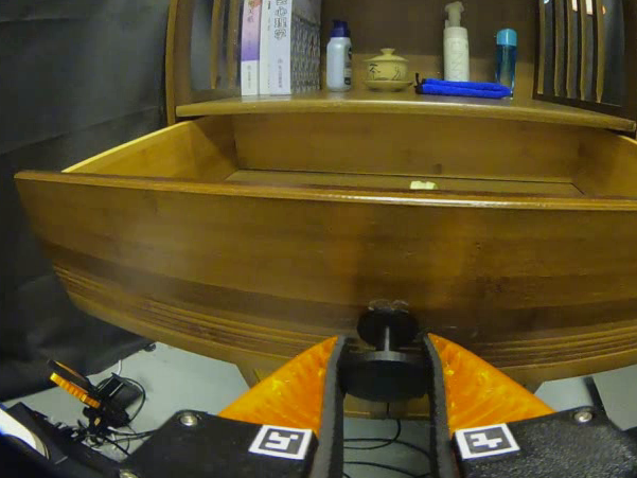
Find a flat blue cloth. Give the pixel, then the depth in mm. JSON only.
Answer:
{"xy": [462, 89], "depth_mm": 425}

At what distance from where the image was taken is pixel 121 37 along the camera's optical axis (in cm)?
69.0

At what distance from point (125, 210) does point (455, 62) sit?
54.4 centimetres

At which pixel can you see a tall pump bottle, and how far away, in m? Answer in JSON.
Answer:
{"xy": [454, 42], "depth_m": 0.453}

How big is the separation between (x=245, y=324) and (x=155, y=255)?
0.204 feet

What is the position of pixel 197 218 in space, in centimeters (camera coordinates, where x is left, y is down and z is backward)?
(5.6, -0.9, -15.3)

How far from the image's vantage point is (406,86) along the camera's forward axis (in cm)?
49.2

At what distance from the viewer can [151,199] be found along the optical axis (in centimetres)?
15.6

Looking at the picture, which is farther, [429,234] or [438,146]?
[438,146]

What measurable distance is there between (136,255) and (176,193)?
0.189 feet

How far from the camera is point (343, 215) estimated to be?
135 mm

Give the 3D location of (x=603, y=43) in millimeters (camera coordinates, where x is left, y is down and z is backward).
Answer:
(-363, -285, -264)

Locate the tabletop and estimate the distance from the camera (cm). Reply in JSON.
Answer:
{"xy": [407, 106], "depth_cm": 29.9}

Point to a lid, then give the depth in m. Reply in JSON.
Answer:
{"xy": [387, 56], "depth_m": 0.476}

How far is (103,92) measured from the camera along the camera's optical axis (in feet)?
2.377

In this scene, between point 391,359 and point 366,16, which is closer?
point 391,359

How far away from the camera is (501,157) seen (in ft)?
1.260

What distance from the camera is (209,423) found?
3.00 inches

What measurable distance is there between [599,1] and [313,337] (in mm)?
546

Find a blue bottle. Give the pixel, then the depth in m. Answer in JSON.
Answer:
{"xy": [506, 57], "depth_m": 0.431}

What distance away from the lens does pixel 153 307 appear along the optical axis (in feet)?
0.620

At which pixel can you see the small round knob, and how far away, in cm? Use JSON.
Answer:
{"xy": [387, 326], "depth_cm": 14.3}

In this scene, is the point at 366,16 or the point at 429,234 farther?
the point at 366,16
